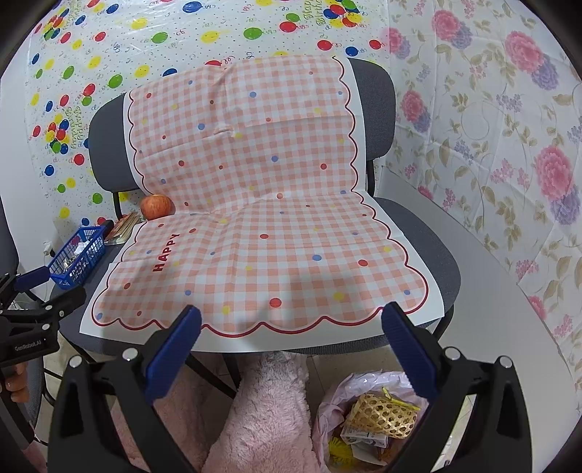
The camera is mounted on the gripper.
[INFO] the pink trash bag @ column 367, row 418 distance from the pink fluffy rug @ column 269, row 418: 0.206 meters
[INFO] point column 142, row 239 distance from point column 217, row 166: 0.239 meters
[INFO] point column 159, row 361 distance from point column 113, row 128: 0.627 meters
